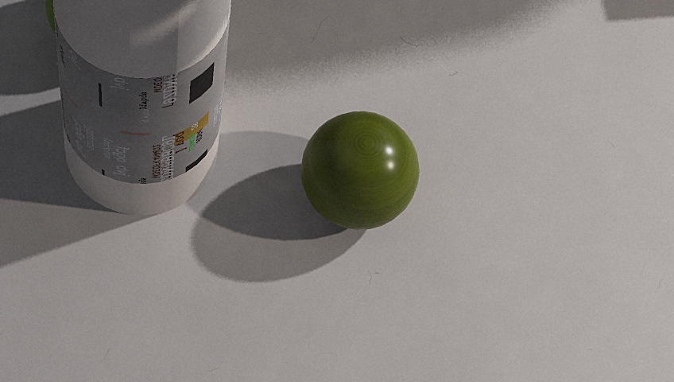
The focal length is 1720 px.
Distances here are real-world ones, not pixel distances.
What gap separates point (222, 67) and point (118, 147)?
0.071m

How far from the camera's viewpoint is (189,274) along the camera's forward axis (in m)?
0.966

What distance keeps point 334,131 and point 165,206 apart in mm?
108

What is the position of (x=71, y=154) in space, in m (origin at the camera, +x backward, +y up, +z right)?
(-0.962, 0.020, -0.148)

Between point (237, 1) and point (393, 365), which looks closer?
point (393, 365)

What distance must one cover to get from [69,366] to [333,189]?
17.2 centimetres

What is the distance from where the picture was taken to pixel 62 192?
98.1cm

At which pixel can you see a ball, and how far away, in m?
(360, 170), 0.936 m

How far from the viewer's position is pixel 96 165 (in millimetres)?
938

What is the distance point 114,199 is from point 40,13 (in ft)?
0.456

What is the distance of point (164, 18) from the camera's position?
796 mm

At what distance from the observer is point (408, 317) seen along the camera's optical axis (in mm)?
968

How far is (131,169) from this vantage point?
0.929 metres

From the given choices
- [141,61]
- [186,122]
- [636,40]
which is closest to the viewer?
[141,61]

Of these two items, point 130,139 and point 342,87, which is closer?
point 130,139

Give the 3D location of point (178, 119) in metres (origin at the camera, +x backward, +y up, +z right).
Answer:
(-0.889, 0.037, -0.082)

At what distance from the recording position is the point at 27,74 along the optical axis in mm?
1012

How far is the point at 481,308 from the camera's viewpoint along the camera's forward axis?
0.976 metres
